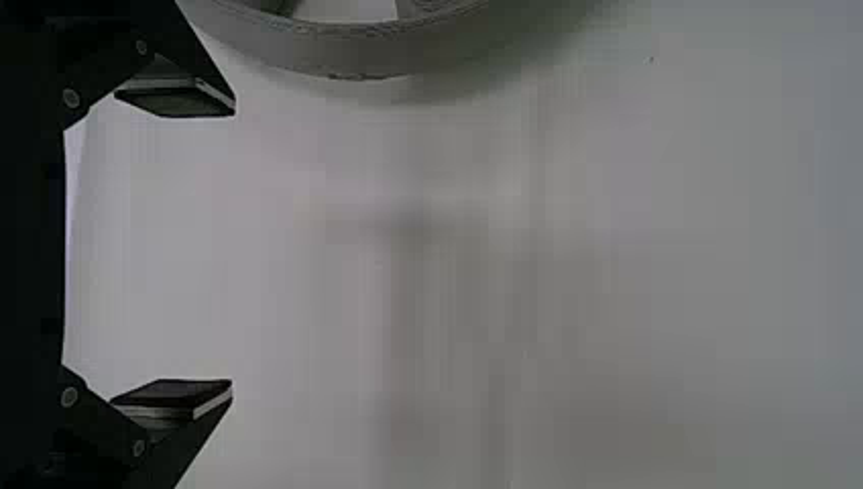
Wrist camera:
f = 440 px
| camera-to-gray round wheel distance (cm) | 21.0 |
